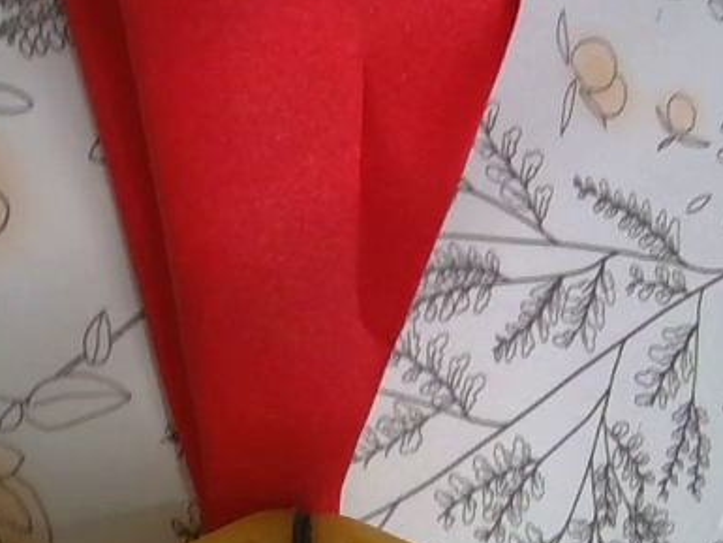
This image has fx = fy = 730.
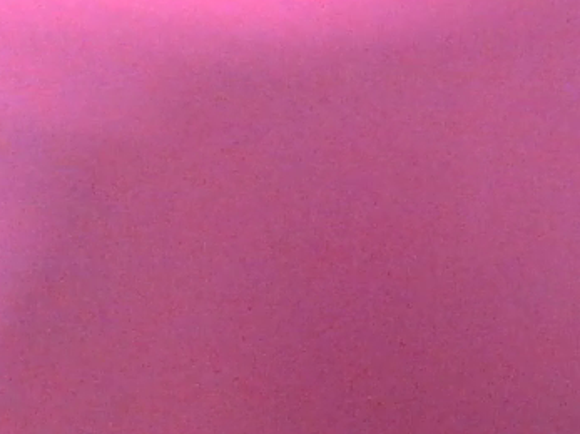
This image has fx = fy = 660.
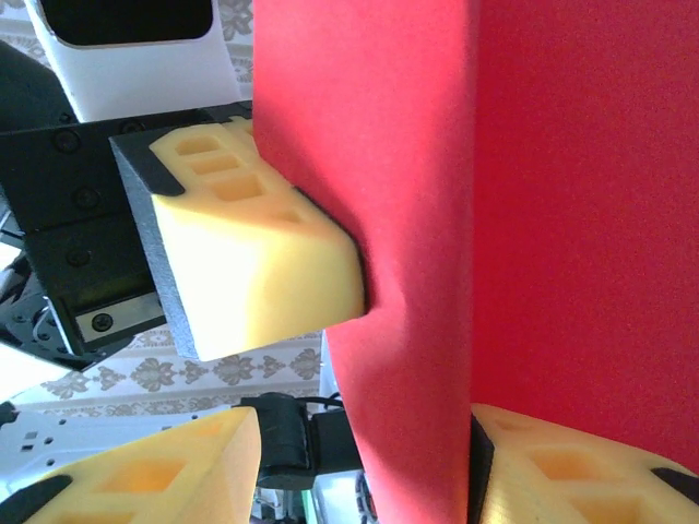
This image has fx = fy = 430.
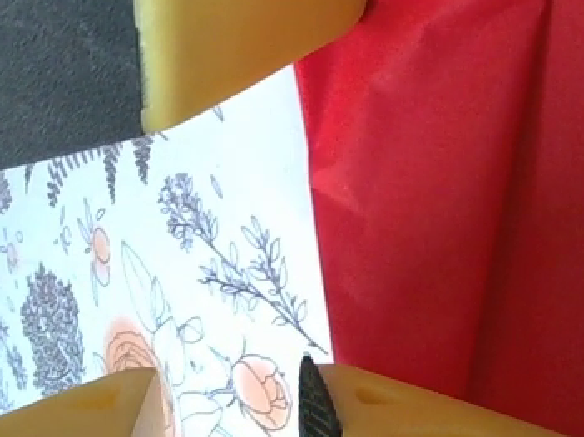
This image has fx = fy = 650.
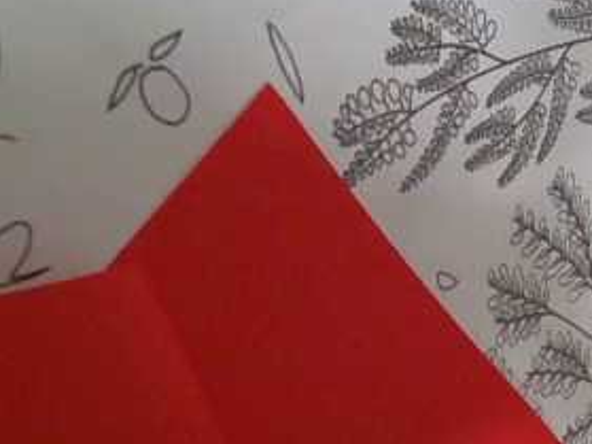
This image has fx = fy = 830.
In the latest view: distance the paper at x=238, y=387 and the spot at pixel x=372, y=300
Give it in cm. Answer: 2.0 cm.
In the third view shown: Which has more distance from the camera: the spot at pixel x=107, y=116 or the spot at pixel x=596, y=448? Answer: The spot at pixel x=107, y=116.
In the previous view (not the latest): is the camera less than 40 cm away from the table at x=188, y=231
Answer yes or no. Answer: Yes.
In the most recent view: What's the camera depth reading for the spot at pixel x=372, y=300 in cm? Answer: 9.6 cm.
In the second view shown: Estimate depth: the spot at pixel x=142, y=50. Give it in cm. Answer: 8.8 cm.
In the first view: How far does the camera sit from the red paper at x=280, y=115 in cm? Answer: 9.2 cm.
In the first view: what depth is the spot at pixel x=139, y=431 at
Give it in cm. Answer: 8.7 cm.
